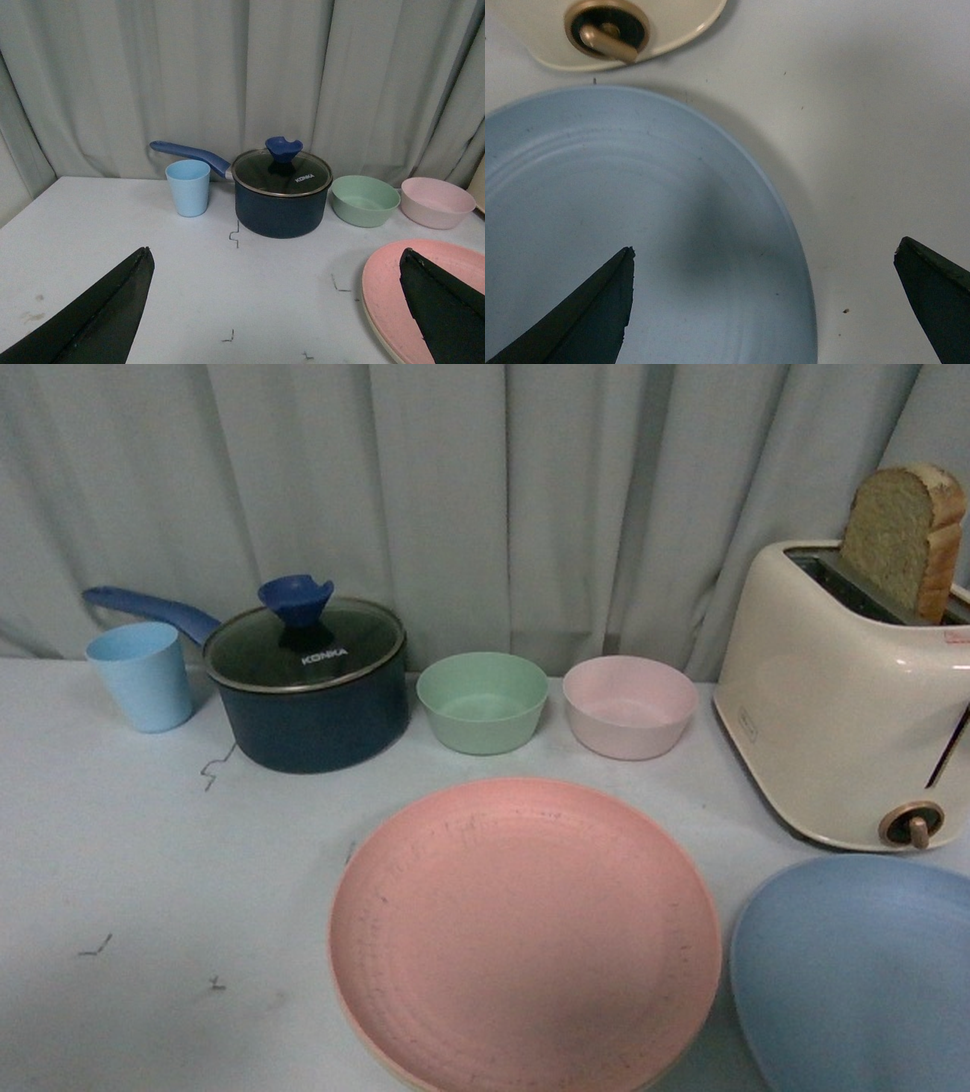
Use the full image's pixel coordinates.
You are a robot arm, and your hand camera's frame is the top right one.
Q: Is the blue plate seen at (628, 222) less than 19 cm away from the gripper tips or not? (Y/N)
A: Y
